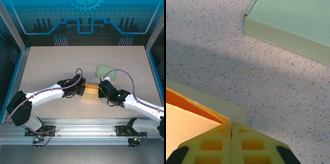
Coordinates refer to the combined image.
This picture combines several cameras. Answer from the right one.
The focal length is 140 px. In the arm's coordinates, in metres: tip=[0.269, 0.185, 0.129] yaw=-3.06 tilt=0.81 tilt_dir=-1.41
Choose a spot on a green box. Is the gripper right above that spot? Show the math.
Green box: at (297, 23)
Going straight down, the gripper lands at: (238, 130)
Gap right in the image ≈ 0.093 m
Gap up in the image ≈ 0.147 m
Image right, in the arm's axes = (cos(yaw), sin(yaw)) = (cos(-3.06), sin(-3.06)) = (-0.997, -0.082)
Image up, in the arm's axes = (-sin(yaw), cos(yaw)) = (0.082, -0.997)
Move = gap right × image right + gap up × image up = 0.093 × (-0.997, -0.082) + 0.147 × (0.082, -0.997) = (-0.081, -0.154) m
New position = tip + move = (0.269, 0.185) + (-0.081, -0.154) = (0.188, 0.031) m
Distance to move = √((-0.081)² + (-0.154)²) = 0.174 m
Lined up (within 0.02 m)? 0.174 ≥ 0.02, so no
